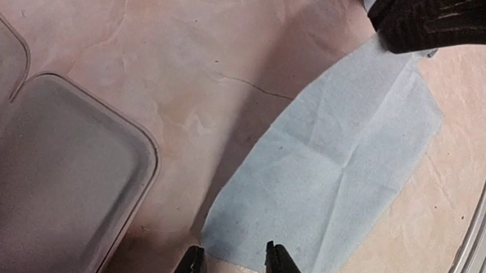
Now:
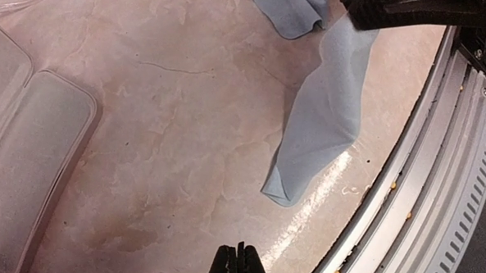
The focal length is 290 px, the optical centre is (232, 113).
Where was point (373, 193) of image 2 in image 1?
[460, 252]
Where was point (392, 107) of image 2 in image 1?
[480, 156]
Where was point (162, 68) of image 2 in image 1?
[259, 90]
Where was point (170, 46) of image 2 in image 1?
[269, 54]
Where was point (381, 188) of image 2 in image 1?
[466, 246]
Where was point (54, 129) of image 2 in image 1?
[69, 184]
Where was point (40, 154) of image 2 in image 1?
[45, 225]
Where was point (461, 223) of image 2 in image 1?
out of view
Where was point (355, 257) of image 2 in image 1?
out of view
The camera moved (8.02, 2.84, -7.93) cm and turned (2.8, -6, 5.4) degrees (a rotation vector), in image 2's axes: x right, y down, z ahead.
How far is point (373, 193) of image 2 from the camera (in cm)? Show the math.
Match in image 1: (460, 252)
Lens distortion: too large to triangulate
Depth ≈ 20.4 cm
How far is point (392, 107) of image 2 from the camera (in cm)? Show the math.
Match in image 1: (480, 156)
Lens distortion: too large to triangulate
Depth ≈ 22.9 cm
